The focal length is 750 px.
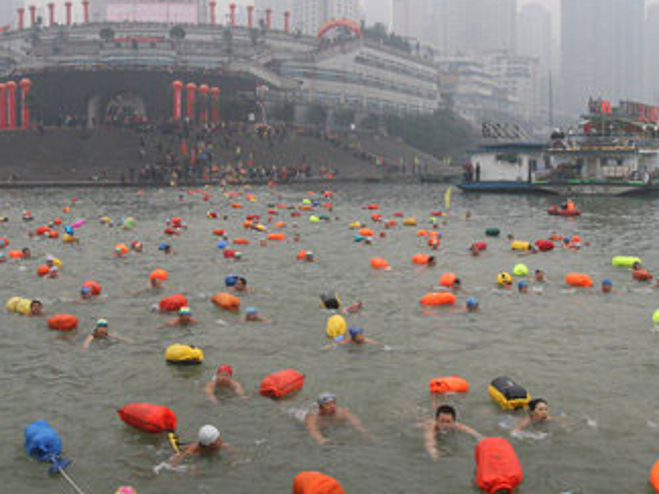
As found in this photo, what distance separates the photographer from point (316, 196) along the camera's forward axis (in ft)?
234

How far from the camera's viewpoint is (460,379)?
15.4 meters

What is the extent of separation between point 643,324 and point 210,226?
29136 mm

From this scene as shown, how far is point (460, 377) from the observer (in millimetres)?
16158

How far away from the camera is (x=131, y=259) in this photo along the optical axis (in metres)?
32.5

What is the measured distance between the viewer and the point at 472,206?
63.2m

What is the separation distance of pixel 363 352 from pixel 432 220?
32.3 metres

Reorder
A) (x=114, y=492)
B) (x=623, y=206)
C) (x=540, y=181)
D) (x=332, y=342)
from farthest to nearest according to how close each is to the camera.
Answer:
1. (x=540, y=181)
2. (x=623, y=206)
3. (x=332, y=342)
4. (x=114, y=492)

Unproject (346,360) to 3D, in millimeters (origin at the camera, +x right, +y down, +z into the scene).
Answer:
(426, 2654, 17545)

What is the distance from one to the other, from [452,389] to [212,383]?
4.95 metres

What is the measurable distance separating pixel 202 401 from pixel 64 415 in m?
2.51

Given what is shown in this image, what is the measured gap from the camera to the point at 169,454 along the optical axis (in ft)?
41.3

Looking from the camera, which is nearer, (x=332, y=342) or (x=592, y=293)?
(x=332, y=342)

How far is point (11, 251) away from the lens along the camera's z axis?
34.7m

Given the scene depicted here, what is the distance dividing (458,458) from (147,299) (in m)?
14.7

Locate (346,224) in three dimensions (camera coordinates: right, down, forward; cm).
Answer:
(115, -143, 4732)

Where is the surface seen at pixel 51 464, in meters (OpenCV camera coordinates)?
(-4.34, 3.41, 12.18)

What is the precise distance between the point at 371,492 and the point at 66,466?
4.88 meters

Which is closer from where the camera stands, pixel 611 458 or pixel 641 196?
pixel 611 458

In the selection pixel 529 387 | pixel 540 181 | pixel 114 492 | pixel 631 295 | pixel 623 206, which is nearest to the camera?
pixel 114 492

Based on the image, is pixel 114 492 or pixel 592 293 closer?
pixel 114 492

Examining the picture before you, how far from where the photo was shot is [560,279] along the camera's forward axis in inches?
1078

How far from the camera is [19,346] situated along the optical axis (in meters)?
19.1
